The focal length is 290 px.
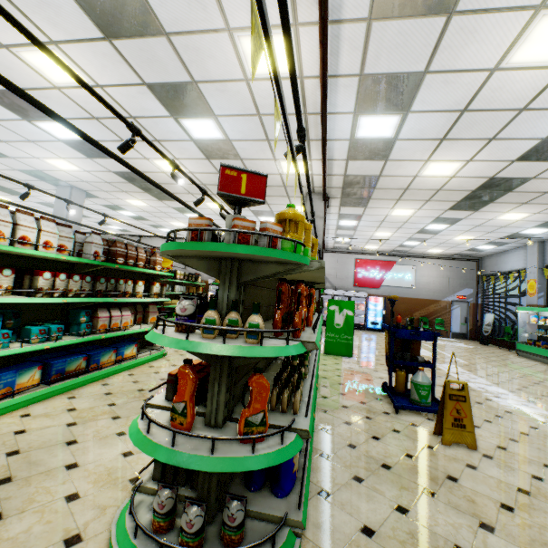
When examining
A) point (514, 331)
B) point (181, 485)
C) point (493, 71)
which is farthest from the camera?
point (514, 331)

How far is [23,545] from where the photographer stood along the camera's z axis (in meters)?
1.81

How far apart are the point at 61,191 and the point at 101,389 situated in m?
9.66

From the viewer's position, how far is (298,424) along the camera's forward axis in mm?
2095

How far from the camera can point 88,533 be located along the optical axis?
194cm

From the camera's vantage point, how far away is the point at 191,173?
8.56 m

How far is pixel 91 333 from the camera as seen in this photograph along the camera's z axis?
4.81m

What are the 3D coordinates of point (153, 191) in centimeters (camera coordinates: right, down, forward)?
(-441, -303, 1057)

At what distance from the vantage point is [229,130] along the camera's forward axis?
6.08 m

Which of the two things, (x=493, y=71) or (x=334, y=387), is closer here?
(x=493, y=71)

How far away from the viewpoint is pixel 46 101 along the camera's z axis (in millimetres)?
5643

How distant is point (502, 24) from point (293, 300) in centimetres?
405

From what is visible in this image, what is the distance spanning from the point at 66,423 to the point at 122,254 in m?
2.79

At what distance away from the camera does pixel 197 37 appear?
3.86m

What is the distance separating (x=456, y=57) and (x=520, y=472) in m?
5.06

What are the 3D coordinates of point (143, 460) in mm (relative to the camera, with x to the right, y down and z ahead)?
(-1223, 1746, 2767)

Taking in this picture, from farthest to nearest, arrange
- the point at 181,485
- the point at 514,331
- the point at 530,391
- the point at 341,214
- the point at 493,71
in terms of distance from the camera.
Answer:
the point at 514,331, the point at 341,214, the point at 530,391, the point at 493,71, the point at 181,485

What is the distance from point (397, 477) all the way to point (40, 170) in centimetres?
1230

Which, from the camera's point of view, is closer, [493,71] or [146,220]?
[493,71]

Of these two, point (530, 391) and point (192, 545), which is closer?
point (192, 545)

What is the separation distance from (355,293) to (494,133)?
12.9m

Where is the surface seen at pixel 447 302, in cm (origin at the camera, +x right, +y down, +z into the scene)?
(1057, 169, 1758)

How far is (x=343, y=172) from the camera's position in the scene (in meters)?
7.56
